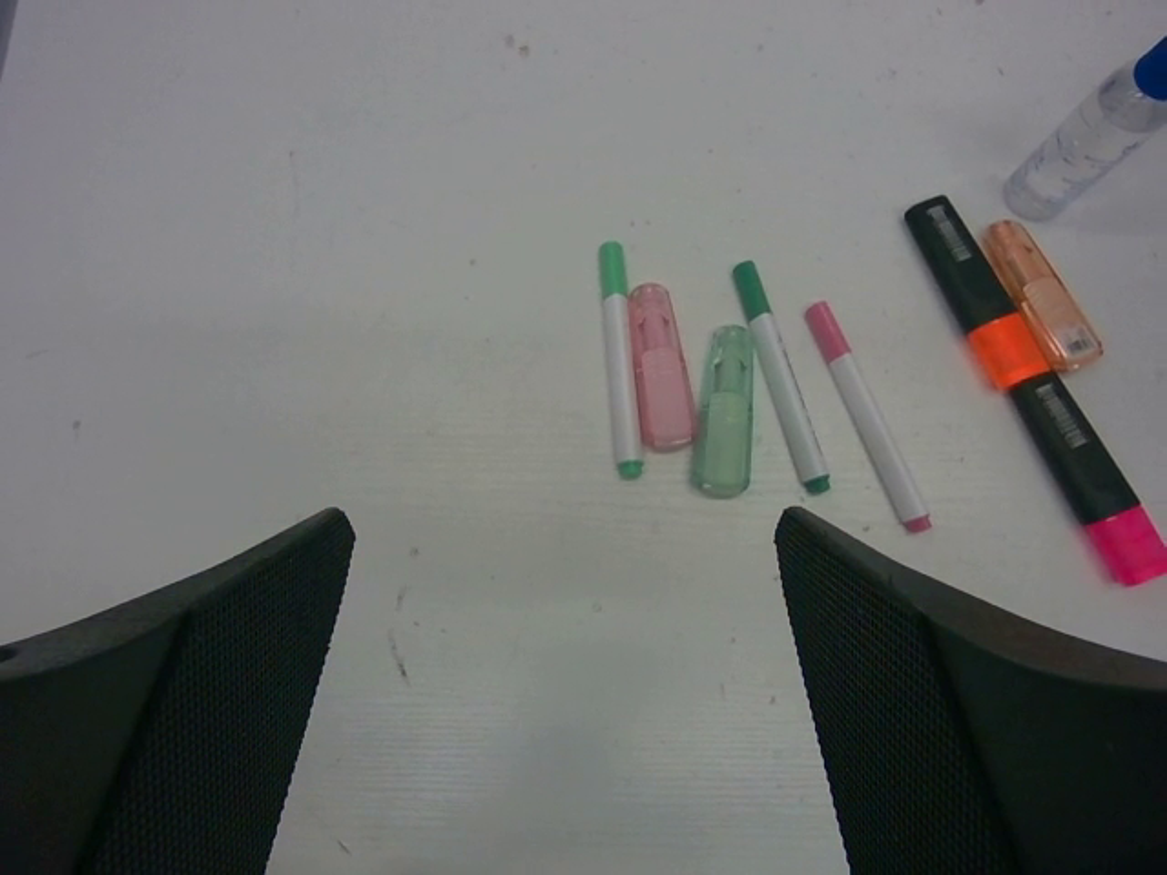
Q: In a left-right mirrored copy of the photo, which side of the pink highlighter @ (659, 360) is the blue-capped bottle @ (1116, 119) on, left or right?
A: left
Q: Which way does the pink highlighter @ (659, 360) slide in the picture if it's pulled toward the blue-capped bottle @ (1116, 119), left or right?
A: right
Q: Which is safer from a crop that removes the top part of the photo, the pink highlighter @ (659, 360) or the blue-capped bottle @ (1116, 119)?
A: the pink highlighter
